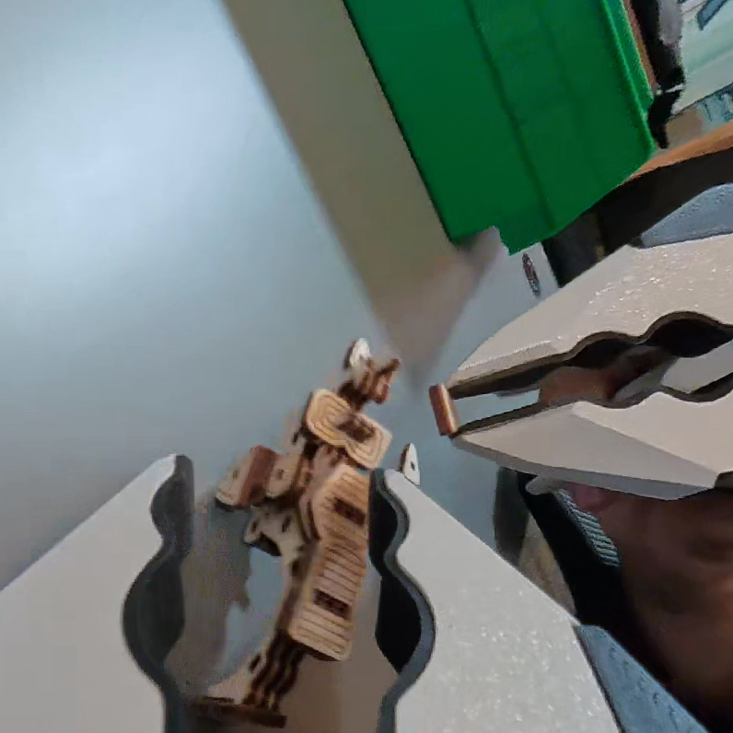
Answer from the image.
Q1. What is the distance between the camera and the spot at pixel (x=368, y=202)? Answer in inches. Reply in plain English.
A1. It's 13.7 inches away.

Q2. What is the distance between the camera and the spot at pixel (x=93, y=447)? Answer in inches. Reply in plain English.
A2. It's 6.1 inches away.

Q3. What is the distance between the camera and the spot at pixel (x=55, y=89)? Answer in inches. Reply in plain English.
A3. It's 7.5 inches away.

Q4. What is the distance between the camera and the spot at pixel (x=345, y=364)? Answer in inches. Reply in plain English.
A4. It's 10.7 inches away.

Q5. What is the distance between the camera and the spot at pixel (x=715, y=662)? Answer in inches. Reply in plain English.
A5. It's 14.0 inches away.

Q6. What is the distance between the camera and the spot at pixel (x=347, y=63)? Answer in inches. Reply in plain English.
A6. It's 15.0 inches away.

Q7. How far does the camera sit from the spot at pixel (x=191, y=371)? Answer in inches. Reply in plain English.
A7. About 7.6 inches from the camera.

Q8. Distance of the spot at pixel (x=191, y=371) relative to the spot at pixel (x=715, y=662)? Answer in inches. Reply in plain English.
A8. Best guess: 12.1 inches.

